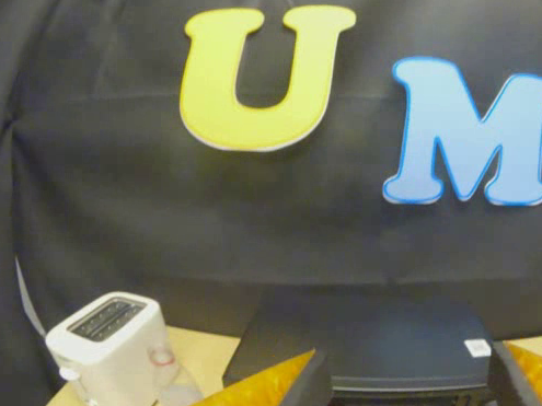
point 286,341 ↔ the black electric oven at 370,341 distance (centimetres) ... 11.3
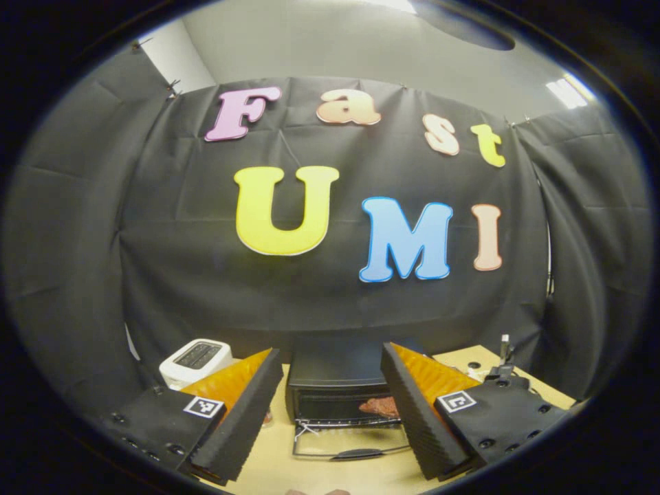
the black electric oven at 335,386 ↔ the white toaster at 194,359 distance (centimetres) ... 36.3
